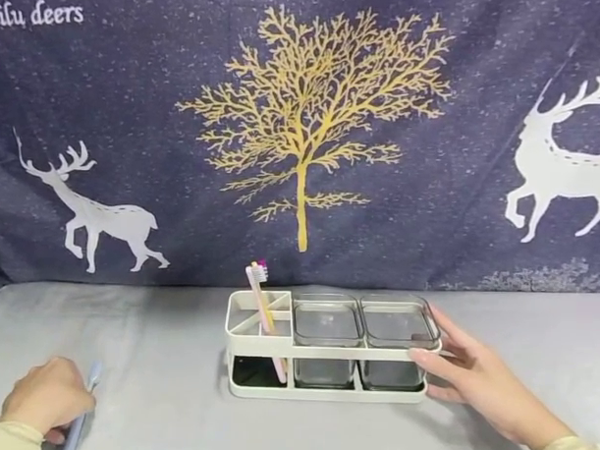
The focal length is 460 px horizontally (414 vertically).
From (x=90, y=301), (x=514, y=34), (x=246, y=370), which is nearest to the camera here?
(x=514, y=34)

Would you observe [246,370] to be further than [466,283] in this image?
No

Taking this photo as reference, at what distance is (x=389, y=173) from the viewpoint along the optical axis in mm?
565

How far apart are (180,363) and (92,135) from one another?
329 mm

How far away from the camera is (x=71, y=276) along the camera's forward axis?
2.147ft

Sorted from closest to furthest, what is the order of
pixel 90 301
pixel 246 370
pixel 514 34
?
pixel 514 34, pixel 246 370, pixel 90 301

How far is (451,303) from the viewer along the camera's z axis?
691mm

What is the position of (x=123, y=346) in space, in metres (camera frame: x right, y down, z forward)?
(-0.233, 0.179, 0.588)

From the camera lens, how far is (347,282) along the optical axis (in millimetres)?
707

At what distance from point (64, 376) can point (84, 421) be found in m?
0.09

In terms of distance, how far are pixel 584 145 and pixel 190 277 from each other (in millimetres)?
534

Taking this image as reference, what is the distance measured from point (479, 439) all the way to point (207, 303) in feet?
1.23

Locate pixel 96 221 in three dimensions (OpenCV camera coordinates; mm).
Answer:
(-276, -5, 593)

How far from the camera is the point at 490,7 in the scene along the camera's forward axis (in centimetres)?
46.7

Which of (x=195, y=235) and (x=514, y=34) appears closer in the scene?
(x=514, y=34)

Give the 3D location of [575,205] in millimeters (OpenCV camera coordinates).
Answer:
(343, -28, 638)

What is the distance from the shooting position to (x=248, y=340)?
48.7 centimetres

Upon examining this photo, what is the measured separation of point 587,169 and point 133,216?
0.56 meters

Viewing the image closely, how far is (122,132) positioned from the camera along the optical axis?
0.47 m

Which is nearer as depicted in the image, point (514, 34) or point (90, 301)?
point (514, 34)

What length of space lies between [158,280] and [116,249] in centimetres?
9.0

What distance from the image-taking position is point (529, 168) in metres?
0.60

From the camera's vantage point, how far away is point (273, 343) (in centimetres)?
49.2
